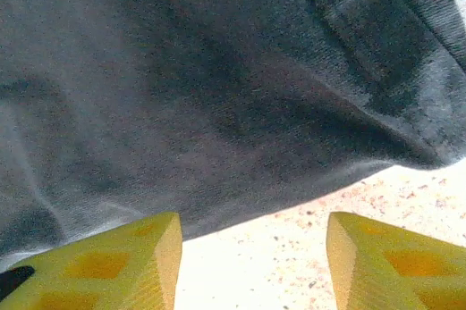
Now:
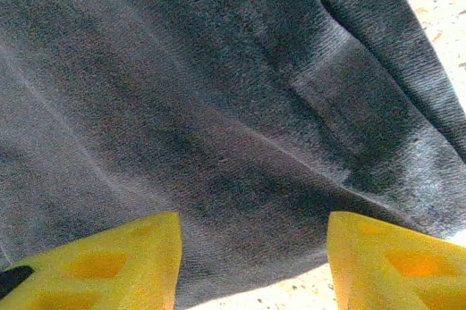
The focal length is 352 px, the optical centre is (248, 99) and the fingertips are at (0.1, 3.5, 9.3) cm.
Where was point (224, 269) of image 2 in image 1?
[252, 187]
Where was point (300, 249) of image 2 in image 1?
[323, 167]
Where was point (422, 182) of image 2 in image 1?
[434, 104]
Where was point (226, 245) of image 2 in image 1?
[257, 162]
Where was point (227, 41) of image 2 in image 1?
out of view
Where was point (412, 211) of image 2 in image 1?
[424, 132]
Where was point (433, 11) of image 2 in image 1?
out of view
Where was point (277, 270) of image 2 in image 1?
[300, 188]
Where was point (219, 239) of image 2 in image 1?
[251, 157]
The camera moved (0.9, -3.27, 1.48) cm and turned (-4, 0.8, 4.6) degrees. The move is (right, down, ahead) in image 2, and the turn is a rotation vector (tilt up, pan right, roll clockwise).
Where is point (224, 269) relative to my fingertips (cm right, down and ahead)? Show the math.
In image 1: (252, 187)
Lens distortion: small
Corrected for the turn = (252, 187) rotated by (4, -0.8, -4.6) degrees = (253, 161)
Disparity in y = 161 - 269 = -108 px
Pixels from centre = 161 - 99 = 62 px
Depth = (focal length * move down - pixels from centre * move ahead) / disparity = (352 * (-3.27) - 62 * 1.48) / (-108) = (-1151.04 - 91.76) / (-108) = -1242.8 / (-108) = 11.5 cm
Right of the camera = (x - centre x) * depth / focal length = (224 - 248) * 11.5 / 352 = -0.8 cm
Down from the camera = (y - centre y) * depth / focal length = (269 - 99) * 11.5 / 352 = 5.6 cm
Offset = (right, down, depth) - fingertips = (-0.8, 5.6, 11.5) - (0.1, 3.5, 9.3) = (-0.9, 2.1, 2.2) cm
Would the fingertips close on that exact spot? no
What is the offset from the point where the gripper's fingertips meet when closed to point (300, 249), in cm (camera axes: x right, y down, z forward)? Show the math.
In image 1: (323, 167)
Lens distortion: small
Corrected for the turn = (323, 167) rotated by (4, -0.8, -4.6) degrees = (321, 136)
Disparity in y = 136 - 249 = -113 px
Pixels from centre = 136 - 99 = 37 px
Depth = (focal length * move down - pixels from centre * move ahead) / disparity = (352 * (-3.27) - 37 * 1.48) / (-113) = (-1151.04 - 54.76) / (-113) = -1205.8 / (-113) = 10.7 cm
Right of the camera = (x - centre x) * depth / focal length = (300 - 248) * 10.7 / 352 = 1.6 cm
Down from the camera = (y - centre y) * depth / focal length = (249 - 99) * 10.7 / 352 = 4.6 cm
Offset = (right, down, depth) - fingertips = (1.6, 4.6, 10.7) - (0.1, 3.5, 9.3) = (1.5, 1.1, 1.4) cm
Would the fingertips close on that exact spot? maybe
